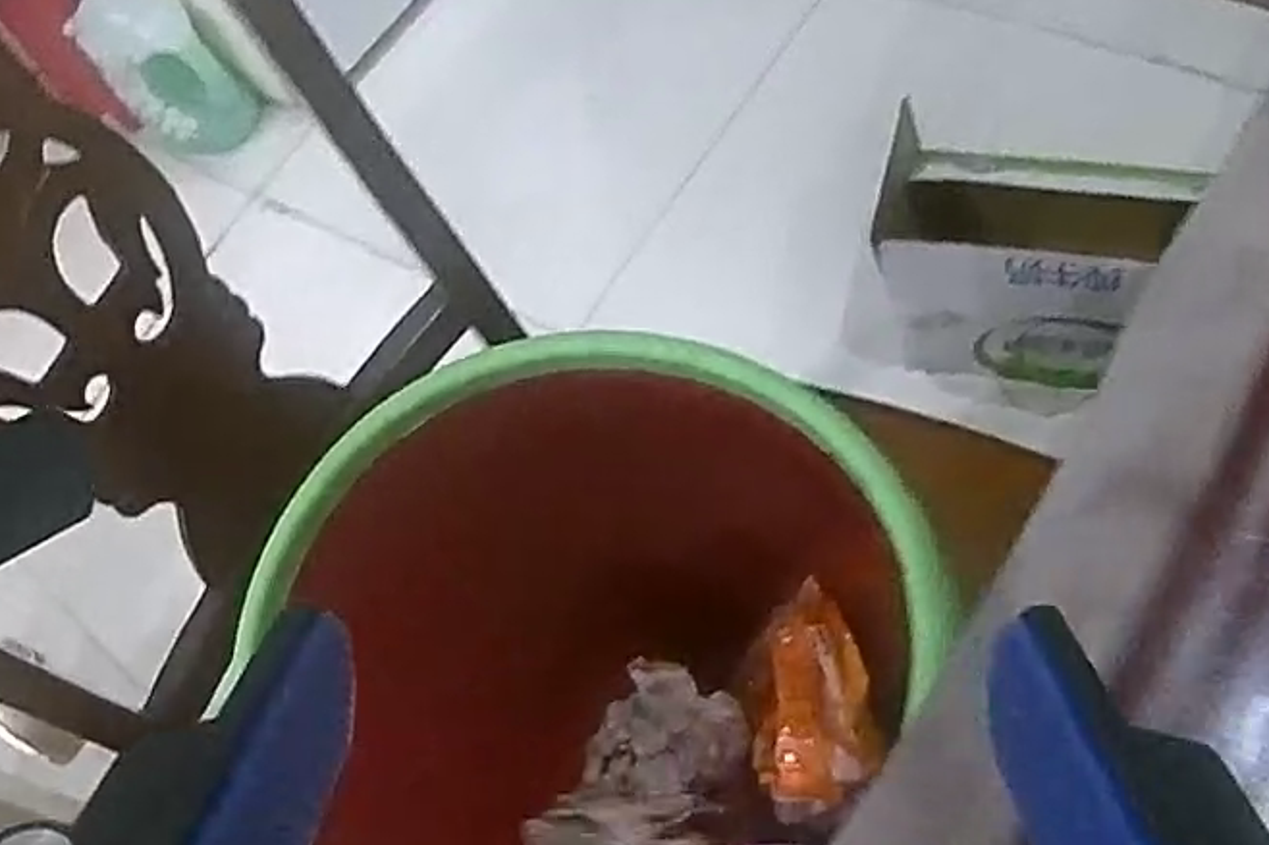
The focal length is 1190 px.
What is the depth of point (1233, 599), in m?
0.24
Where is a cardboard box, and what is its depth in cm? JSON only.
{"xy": [1013, 263], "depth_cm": 95.0}
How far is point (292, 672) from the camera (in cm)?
10.4
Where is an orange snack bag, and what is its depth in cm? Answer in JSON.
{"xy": [820, 741], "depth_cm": 49.0}
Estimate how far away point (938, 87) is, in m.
1.31
